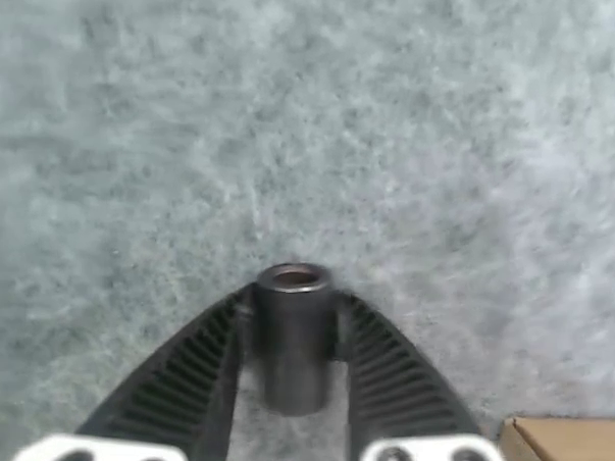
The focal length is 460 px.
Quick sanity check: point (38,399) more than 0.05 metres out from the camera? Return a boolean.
True
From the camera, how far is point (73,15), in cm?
10.2 centimetres
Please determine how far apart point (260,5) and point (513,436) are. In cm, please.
14.8 centimetres
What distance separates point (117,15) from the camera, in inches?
4.1 inches
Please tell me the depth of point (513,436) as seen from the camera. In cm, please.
15.2 centimetres
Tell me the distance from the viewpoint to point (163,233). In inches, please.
4.6 inches
